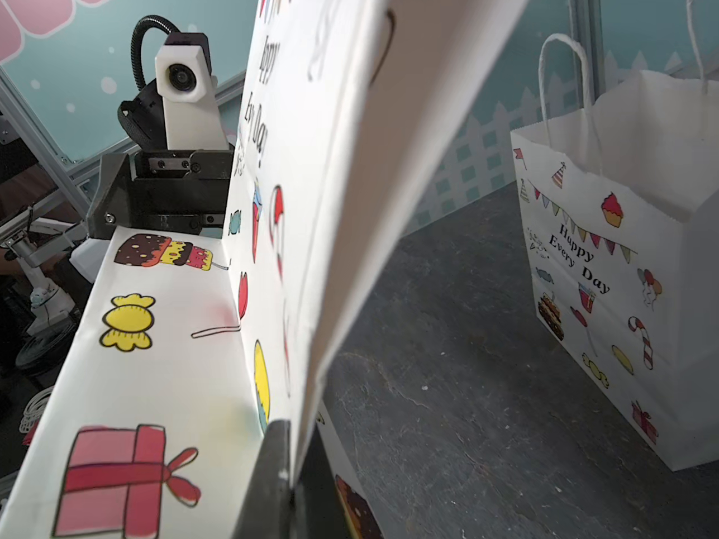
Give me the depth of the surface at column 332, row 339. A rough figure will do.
0.08 meters.

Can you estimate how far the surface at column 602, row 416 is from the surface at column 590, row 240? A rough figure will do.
0.21 meters.

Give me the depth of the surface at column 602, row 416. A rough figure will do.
0.48 meters.

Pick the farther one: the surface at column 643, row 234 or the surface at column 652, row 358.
The surface at column 652, row 358.

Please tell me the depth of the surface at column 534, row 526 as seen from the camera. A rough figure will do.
0.42 meters.

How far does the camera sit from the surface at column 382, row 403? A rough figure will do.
0.57 meters.

